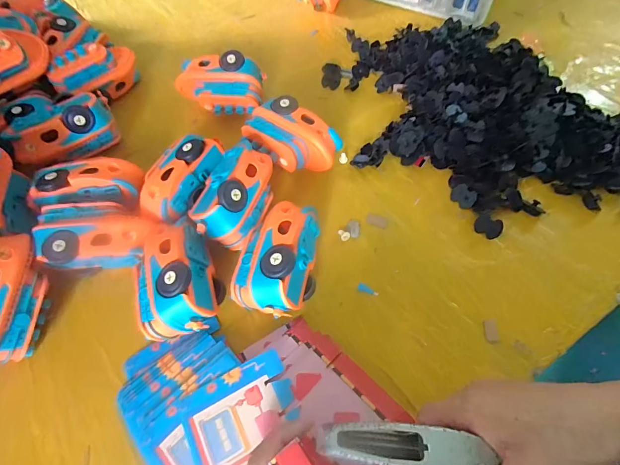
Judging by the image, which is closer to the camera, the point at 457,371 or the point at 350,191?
the point at 457,371

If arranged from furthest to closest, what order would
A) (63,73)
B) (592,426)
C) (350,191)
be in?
(63,73)
(350,191)
(592,426)

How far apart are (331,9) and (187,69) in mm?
344

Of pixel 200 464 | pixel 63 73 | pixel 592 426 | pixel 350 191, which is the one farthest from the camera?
pixel 63 73

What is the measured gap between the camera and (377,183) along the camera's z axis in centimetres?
50.6

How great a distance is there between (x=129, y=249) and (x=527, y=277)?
18.91 inches

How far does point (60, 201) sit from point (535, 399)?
1.758 ft

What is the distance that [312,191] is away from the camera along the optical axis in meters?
0.503

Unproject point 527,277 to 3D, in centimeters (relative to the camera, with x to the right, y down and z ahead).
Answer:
(26.4, 5.5, 42.8)

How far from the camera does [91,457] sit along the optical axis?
350mm

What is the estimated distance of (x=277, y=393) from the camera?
0.349 m

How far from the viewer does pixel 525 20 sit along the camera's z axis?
27.78 inches

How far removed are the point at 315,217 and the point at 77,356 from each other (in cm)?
31.8

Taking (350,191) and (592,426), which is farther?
(350,191)

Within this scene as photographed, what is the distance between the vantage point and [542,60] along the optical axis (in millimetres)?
610

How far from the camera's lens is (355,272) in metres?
0.441

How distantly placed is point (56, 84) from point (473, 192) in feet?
2.125

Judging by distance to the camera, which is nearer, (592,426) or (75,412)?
(592,426)

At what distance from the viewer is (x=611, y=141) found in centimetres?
49.3

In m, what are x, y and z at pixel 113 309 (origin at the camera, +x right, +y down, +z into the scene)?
(-0.241, 0.094, 0.433)

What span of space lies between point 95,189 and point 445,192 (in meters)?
0.463

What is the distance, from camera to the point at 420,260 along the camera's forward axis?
1.463 feet

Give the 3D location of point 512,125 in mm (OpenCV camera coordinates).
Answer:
(288, -151, 500)
